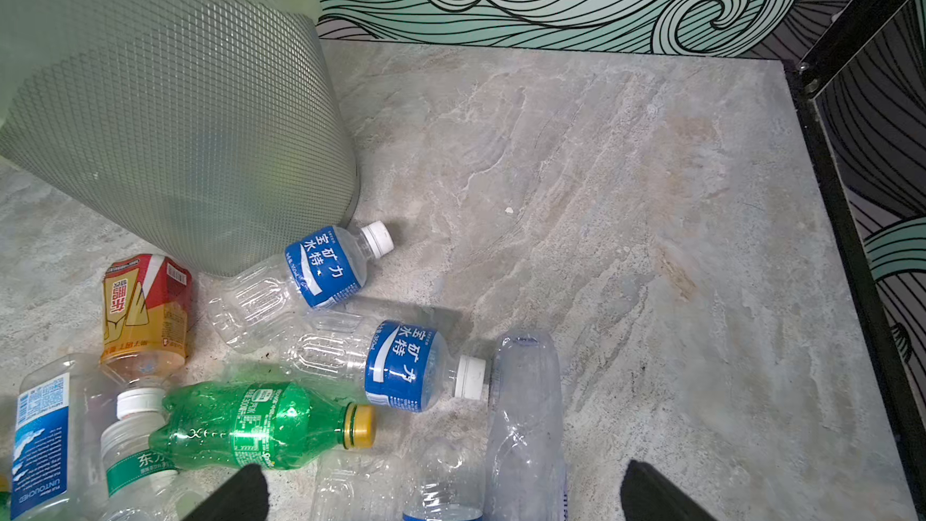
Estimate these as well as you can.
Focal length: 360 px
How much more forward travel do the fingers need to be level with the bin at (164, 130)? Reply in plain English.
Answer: Along where the gripper points, the separation between its tips and the bin at (164, 130) is 163 millimetres.
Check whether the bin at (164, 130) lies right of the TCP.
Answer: nope
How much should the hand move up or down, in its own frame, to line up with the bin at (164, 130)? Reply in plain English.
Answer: In the end effector's frame, the vertical correction needed to align with the bin at (164, 130) is 65 millimetres up.
